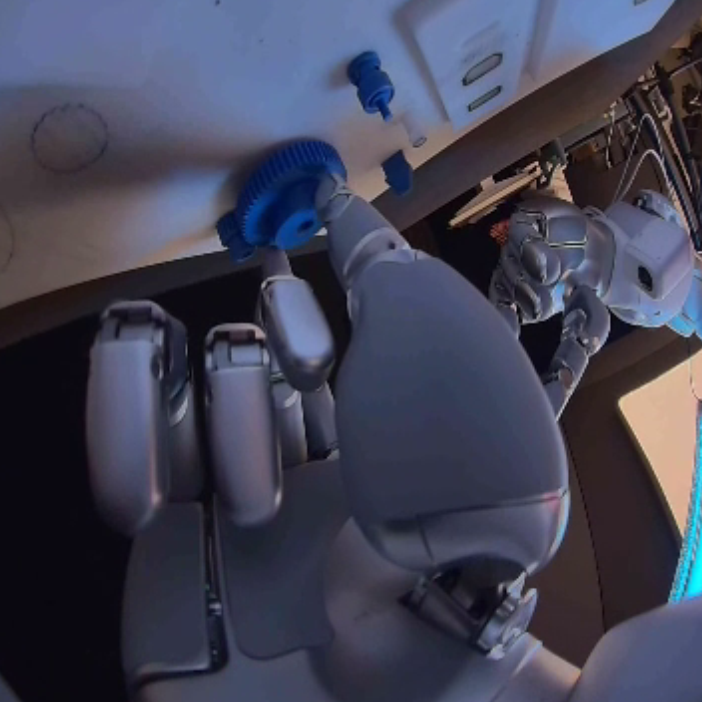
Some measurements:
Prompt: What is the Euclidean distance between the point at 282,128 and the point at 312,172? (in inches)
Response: 1 inch.

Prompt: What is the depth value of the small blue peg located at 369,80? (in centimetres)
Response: 7 centimetres.

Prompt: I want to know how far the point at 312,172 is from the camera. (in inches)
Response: 4 inches.

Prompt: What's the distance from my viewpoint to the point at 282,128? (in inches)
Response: 4 inches.

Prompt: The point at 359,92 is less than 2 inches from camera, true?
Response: No.

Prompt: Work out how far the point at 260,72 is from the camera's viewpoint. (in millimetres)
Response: 60 millimetres.

